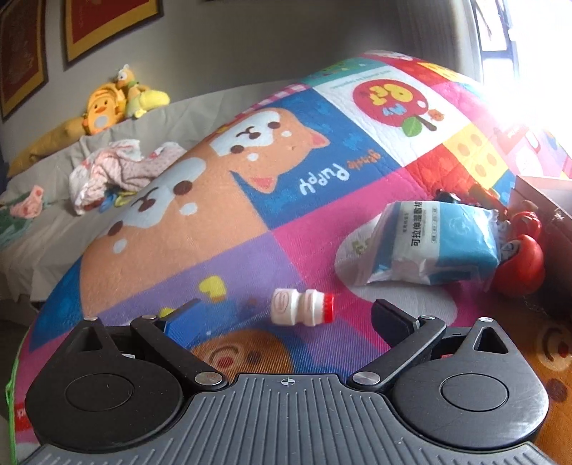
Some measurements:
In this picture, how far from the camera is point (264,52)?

978 mm

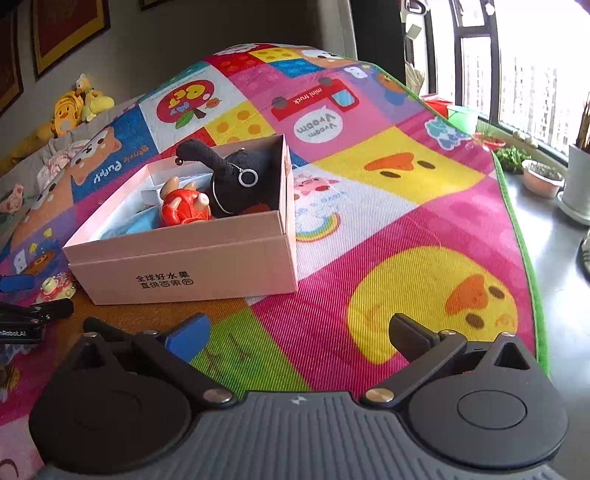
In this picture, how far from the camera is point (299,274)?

217 mm

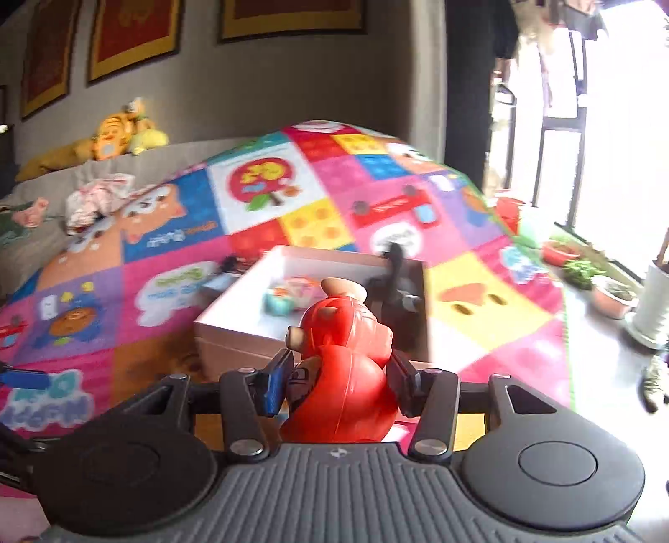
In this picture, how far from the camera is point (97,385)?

245 mm

